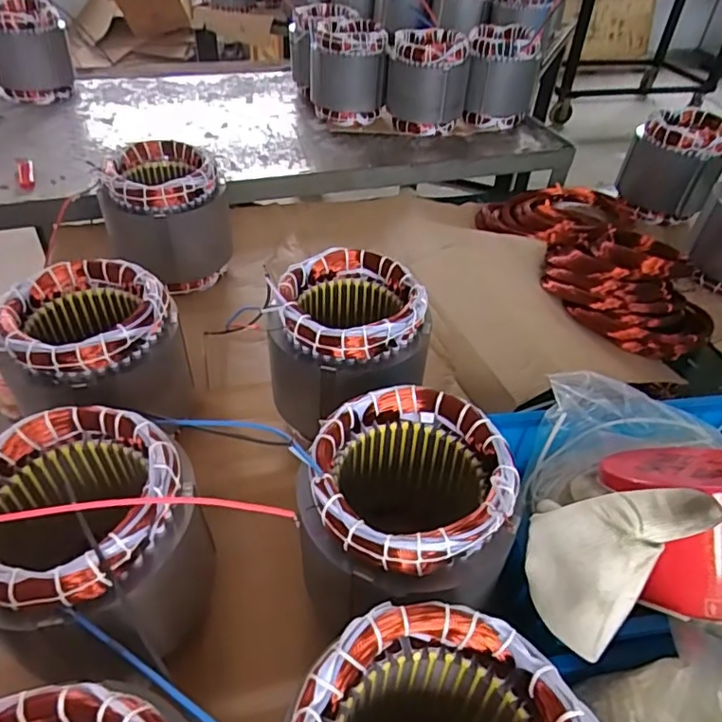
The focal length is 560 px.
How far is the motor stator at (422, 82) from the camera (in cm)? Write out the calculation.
Opposite edges: (427, 28), (427, 136)
True size ≈ 22.1 cm
Apparent size = 136 − 28 = 108 px
Depth = focal length × true size ÷ apparent size = 560 × 22.1 ÷ 108 = 114.6 cm
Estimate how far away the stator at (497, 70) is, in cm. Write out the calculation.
Opposite edges: (500, 25), (500, 130)
True size ≈ 22.0 cm
Apparent size = 130 − 25 = 105 px
Depth = focal length × true size ÷ apparent size = 560 × 22.0 ÷ 105 = 117.3 cm
